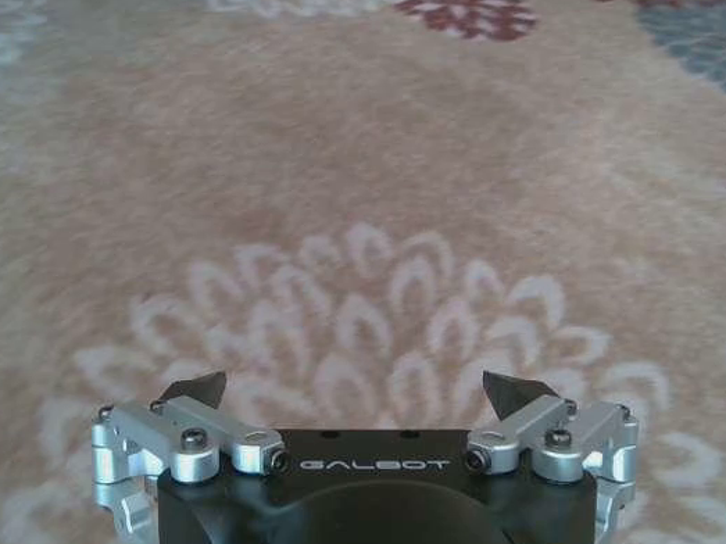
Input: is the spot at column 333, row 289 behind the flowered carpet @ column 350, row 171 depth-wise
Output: No.
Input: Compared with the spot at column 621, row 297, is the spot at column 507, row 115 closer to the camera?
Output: No.
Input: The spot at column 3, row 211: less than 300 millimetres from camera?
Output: No.
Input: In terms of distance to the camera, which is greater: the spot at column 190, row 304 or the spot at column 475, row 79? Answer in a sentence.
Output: The farther one is the spot at column 475, row 79.
